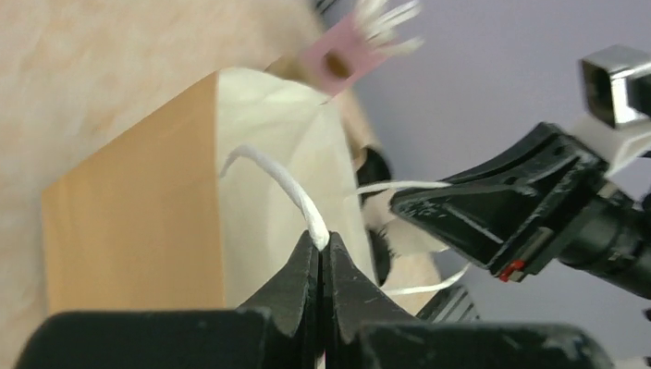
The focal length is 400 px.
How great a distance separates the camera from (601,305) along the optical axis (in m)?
0.741

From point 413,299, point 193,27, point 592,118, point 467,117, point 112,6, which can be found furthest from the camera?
point 467,117

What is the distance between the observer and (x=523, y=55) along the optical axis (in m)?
0.733

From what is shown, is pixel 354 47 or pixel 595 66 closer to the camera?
pixel 595 66

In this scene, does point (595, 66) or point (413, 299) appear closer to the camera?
point (595, 66)

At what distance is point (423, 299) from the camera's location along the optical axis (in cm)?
78.5

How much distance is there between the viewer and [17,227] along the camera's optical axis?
0.373 meters

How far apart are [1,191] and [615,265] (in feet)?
1.714

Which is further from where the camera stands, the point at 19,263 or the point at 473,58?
the point at 473,58

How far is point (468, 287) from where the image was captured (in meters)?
0.899

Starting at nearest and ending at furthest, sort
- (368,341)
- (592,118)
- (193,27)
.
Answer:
(368,341) < (592,118) < (193,27)

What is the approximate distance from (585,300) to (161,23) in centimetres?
88.4

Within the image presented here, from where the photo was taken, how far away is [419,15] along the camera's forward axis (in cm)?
83.2

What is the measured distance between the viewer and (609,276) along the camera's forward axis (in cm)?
28.3

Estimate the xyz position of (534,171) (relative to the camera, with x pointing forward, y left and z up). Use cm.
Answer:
(25.2, -13.2, 0.8)

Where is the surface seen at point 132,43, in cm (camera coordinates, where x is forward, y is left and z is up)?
(53.8, 26.2, 19.2)

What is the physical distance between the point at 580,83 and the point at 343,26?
0.420 meters

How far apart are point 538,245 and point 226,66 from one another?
53.9 centimetres

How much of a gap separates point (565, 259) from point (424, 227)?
0.100 meters

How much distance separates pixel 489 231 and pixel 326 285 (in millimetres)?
216

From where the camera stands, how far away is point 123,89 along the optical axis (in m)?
0.504

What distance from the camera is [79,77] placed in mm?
470

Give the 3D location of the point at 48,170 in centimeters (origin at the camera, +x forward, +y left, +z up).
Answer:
(41.1, 28.9, 1.4)
